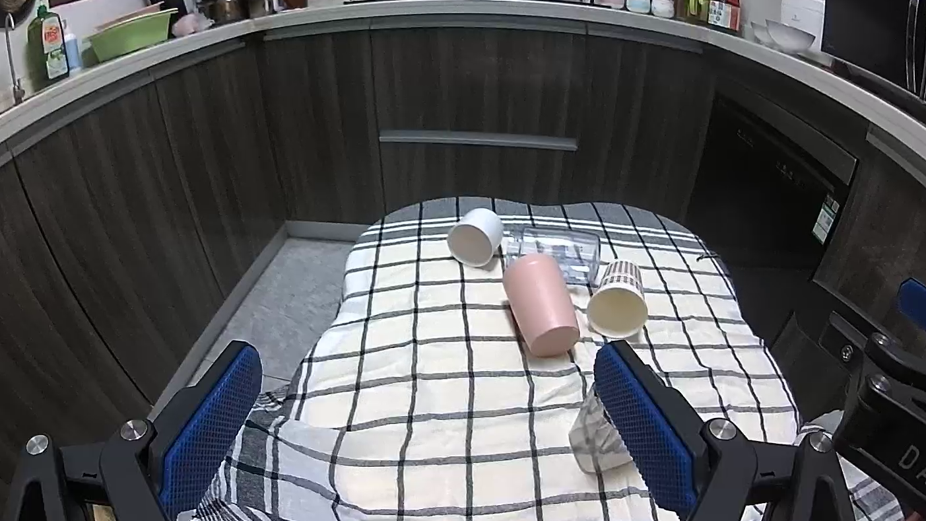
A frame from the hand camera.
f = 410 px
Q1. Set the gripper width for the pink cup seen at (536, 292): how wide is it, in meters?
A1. 0.067 meters

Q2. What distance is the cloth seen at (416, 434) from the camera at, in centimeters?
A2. 35.7 centimeters

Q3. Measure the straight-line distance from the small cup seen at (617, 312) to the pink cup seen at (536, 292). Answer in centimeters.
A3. 10.8 centimeters

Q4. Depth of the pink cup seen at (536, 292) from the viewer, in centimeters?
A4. 44.1 centimeters

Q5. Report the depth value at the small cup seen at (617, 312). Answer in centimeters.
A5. 44.1 centimeters

